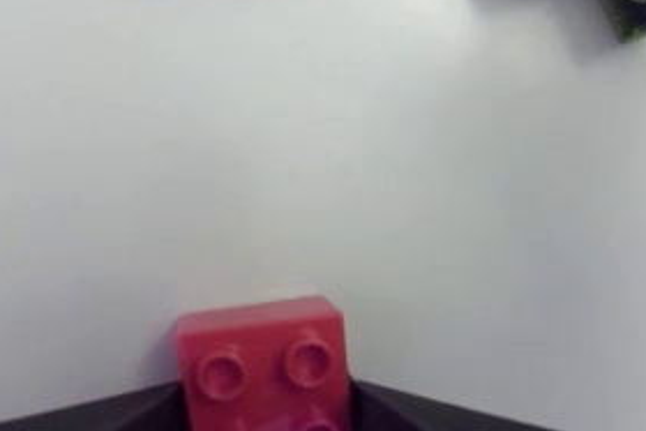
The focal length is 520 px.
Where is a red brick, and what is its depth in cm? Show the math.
Pixel: (268, 372)
Opposite edges: (186, 399), (346, 377)
Apparent size = sqrt((346 - 186)^2 + (399 - 377)^2) = 162 px
Actual size ≈ 3.1 cm
Depth = focal length * actual size / apparent size = 520 * 3.1 / 162 = 10.0 cm
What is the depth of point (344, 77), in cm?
11.2
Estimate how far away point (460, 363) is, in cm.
12.2
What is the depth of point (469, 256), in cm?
12.0
